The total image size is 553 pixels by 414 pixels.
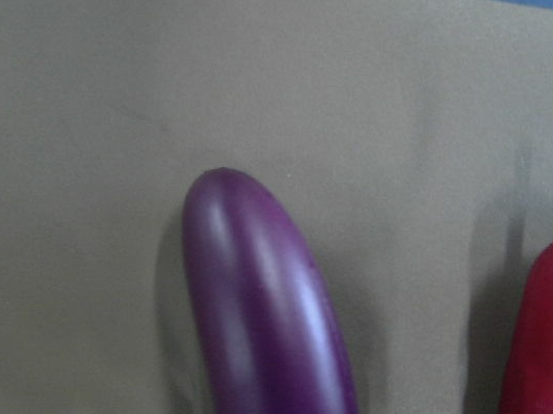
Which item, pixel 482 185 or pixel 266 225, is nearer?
pixel 266 225

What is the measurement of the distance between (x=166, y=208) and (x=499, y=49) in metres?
0.129

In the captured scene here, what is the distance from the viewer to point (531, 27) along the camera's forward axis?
174 mm

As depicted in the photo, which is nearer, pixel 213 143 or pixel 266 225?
pixel 266 225

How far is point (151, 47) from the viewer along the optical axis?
0.549ft

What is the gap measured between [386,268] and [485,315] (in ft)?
0.126

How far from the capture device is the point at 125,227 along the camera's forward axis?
164 mm

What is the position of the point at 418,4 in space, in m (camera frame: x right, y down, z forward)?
(0.050, -0.071, 0.173)

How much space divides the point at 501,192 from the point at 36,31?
6.70 inches

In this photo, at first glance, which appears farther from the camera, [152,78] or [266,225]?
[152,78]

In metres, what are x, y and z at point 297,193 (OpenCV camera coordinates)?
(0.007, -0.005, 0.168)

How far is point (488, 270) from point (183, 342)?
0.108m

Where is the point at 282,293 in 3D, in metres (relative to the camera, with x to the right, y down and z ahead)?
(0.002, 0.024, 0.136)

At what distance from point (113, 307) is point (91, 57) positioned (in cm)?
8.7

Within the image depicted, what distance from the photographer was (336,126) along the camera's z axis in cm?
16.9

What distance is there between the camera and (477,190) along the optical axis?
0.560 feet

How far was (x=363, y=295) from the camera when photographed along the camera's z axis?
16.7 cm

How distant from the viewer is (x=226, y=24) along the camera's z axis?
6.66 inches

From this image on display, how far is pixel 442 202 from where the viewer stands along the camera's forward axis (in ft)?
0.557

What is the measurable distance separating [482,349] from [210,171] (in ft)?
0.365

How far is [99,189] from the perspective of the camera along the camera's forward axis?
164mm
